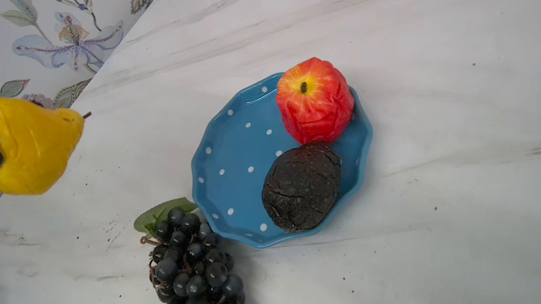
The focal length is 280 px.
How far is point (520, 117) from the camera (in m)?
0.232
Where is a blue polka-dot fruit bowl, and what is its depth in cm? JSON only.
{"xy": [245, 137], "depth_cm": 34.1}
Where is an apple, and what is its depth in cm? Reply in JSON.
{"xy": [313, 98], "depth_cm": 24.0}
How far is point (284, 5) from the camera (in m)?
0.454
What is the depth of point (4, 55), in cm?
56.7
